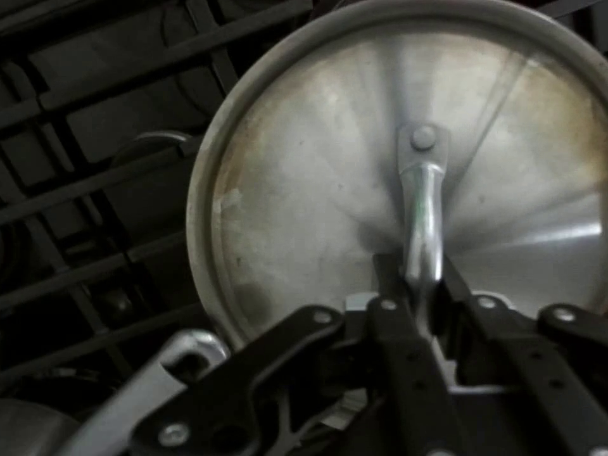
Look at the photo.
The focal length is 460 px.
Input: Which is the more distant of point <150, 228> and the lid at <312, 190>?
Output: point <150, 228>
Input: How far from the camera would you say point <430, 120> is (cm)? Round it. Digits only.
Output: 17
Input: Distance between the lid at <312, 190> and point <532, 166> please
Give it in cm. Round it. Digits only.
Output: 8
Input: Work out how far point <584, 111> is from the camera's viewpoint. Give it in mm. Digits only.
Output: 165
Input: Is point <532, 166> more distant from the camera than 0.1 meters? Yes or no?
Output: Yes
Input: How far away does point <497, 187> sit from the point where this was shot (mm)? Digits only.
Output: 170
